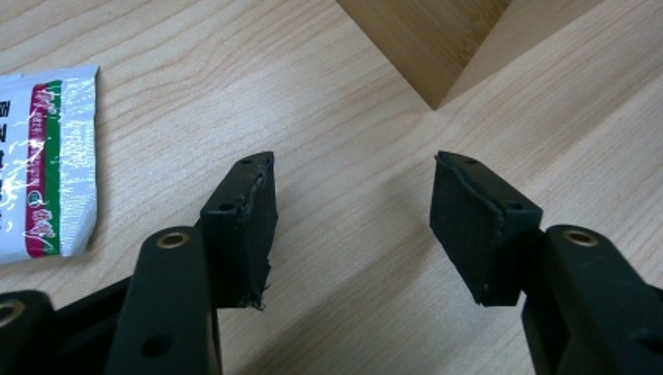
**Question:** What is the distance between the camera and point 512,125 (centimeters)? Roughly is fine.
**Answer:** 13

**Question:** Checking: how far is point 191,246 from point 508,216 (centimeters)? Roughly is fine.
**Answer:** 6

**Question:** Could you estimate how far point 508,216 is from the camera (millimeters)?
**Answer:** 61

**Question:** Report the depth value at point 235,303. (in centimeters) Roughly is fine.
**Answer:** 7

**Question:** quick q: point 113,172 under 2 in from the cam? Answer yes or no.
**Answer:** No.

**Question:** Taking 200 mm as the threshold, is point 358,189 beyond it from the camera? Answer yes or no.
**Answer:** No.

